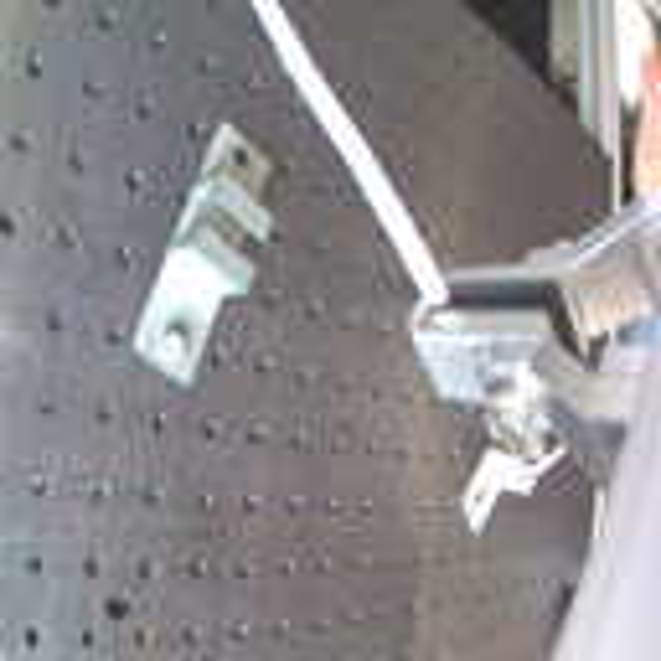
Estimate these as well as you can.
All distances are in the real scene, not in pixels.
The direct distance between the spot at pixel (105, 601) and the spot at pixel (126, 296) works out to 9.9 cm.
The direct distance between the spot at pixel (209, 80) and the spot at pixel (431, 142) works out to 15.1 cm.
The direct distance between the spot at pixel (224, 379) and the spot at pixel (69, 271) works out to 7.9 cm.
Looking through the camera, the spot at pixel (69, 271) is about 20.4 cm away.
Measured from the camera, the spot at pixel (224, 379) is 24.8 cm away.
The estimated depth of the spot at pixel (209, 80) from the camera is 24.0 cm.
